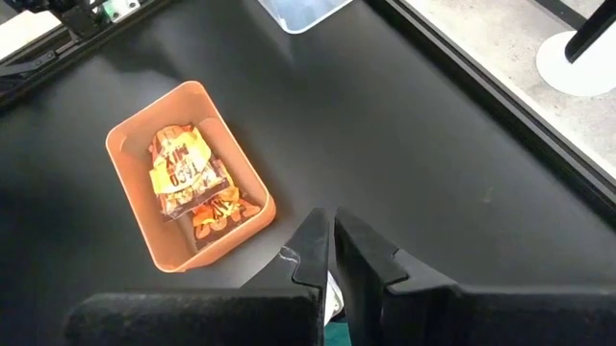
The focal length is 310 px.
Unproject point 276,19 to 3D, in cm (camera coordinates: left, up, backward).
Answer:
(4.3, 22.0, -45.2)

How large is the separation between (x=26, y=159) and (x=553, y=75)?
162.6 centimetres

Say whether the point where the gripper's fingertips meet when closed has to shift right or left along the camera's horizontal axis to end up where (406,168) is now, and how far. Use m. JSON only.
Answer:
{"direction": "right", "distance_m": 0.103}

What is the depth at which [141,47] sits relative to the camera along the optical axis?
483mm

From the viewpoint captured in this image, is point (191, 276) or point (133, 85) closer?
point (191, 276)

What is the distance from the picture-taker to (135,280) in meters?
0.36

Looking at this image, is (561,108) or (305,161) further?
(561,108)

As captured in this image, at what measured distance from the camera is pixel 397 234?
332mm

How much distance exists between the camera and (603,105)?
3.862ft

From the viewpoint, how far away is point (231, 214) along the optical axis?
1.093 ft

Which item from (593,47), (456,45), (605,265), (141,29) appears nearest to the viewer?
(605,265)

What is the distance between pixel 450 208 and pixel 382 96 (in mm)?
156

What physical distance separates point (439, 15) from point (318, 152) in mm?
1390

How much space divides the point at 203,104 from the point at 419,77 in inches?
10.63

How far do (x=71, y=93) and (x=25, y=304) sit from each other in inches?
11.69

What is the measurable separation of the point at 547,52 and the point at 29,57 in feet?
5.39

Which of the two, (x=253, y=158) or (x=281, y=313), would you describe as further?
(x=253, y=158)

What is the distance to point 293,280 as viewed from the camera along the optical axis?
0.198 feet

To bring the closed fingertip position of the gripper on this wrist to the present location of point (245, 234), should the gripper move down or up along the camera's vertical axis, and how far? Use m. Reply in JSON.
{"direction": "down", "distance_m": 0.046}

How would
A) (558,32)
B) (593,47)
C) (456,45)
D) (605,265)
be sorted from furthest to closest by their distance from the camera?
(558,32), (593,47), (456,45), (605,265)

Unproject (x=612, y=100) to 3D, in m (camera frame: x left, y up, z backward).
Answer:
(-1.164, 0.270, -1.180)

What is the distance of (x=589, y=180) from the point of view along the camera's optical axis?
0.31 meters

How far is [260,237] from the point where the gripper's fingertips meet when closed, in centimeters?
25.8

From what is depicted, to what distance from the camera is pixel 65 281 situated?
0.37 m

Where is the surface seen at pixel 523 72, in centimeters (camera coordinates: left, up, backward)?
(-88.8, 40.5, -127.0)

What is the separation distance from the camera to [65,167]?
1.405ft

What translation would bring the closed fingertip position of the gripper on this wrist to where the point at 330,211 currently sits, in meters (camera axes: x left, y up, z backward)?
(-0.016, -0.027, -0.242)
